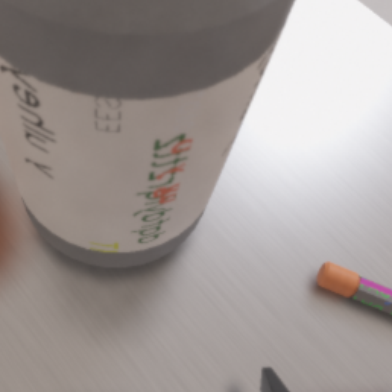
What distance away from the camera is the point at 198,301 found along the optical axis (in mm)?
166

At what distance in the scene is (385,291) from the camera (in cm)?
16.9

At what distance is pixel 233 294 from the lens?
0.169 metres

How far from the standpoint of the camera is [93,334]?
15.5 centimetres

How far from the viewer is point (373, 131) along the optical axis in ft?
0.682

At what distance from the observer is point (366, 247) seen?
18.5 cm

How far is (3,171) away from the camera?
174 mm

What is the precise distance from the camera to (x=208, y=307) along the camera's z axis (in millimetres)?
165

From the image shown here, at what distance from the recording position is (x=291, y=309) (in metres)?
0.170
